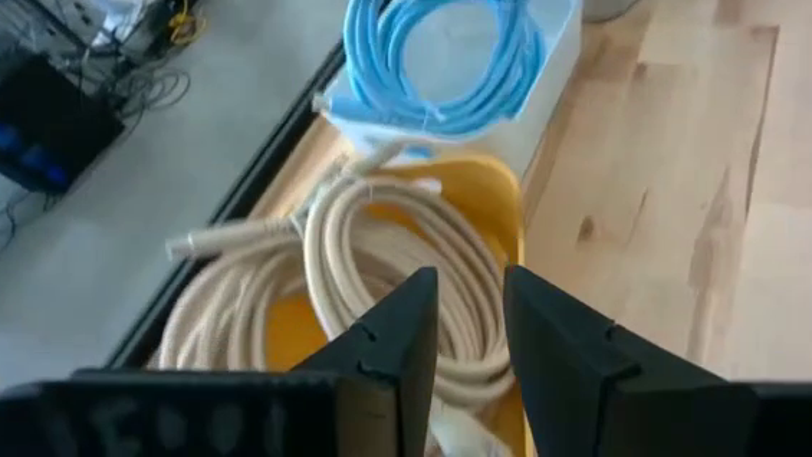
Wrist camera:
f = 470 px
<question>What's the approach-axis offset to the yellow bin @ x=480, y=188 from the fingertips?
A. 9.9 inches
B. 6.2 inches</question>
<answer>B</answer>
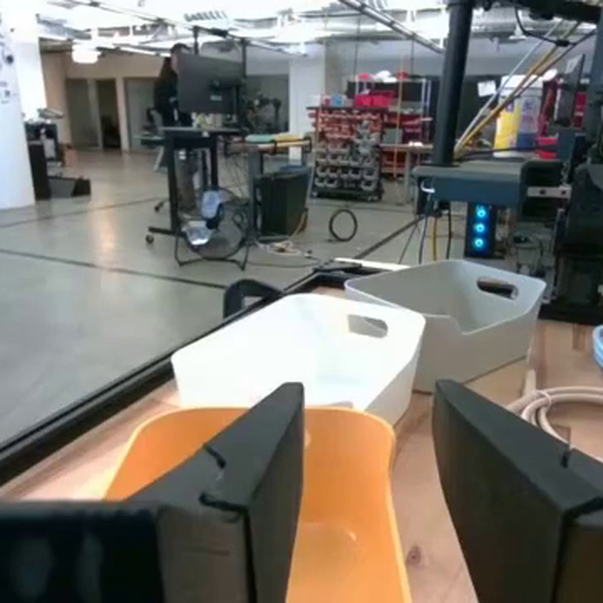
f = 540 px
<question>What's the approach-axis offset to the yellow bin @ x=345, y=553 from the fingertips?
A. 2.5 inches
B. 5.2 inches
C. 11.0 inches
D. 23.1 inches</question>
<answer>B</answer>
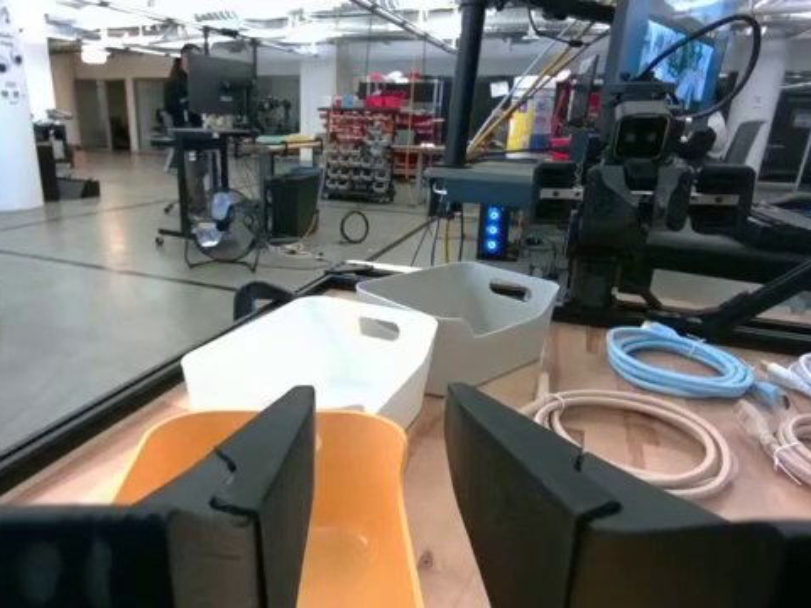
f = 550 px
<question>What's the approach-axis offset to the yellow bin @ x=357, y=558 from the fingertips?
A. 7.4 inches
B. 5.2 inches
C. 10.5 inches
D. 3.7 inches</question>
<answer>B</answer>
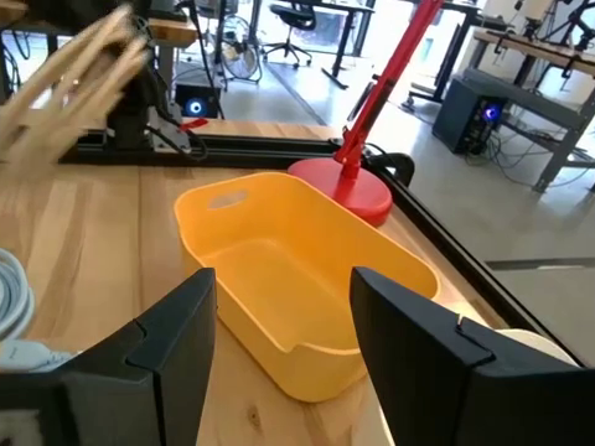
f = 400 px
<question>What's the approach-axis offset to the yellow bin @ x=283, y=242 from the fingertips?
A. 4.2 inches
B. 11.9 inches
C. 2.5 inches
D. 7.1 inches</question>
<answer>B</answer>
